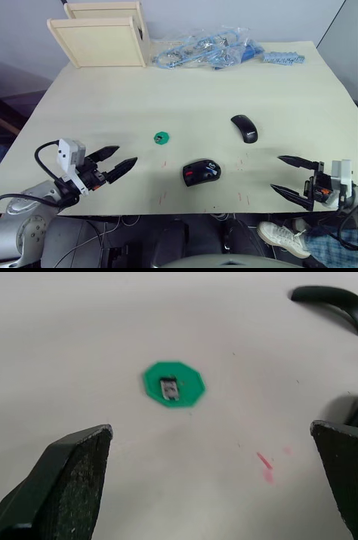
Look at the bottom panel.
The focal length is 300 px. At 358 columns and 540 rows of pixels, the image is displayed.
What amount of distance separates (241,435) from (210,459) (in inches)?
1.29

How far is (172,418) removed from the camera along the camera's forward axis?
20.8 cm

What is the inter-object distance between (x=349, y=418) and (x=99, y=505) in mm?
222

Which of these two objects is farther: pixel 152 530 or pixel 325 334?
pixel 325 334

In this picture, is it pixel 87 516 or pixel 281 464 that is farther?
pixel 281 464

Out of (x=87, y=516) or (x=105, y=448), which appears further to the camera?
(x=105, y=448)

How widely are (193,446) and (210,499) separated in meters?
0.037

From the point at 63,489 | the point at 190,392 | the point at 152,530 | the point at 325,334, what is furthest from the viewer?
the point at 325,334

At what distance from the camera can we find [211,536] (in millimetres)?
156

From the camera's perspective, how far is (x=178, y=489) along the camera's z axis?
0.171m

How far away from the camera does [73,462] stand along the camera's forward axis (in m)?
0.072

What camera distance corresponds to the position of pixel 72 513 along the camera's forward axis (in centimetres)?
6.9

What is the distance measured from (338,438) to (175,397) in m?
0.139

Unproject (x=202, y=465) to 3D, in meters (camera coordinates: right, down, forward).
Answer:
(0.015, 0.038, 0.187)

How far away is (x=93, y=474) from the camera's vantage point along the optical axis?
86 millimetres

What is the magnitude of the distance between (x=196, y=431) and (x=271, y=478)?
0.190 feet

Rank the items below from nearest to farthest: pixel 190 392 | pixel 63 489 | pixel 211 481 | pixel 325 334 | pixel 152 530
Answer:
pixel 63 489 < pixel 152 530 < pixel 211 481 < pixel 190 392 < pixel 325 334

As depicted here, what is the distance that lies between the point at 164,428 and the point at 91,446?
0.379ft

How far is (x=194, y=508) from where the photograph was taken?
6.53 inches

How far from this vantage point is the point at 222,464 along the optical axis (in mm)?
191

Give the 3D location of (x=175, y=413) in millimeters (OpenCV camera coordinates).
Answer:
(-2, 5, 211)

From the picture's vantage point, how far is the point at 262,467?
19.5 centimetres

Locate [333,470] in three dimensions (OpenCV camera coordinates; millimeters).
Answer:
(48, 20, 90)
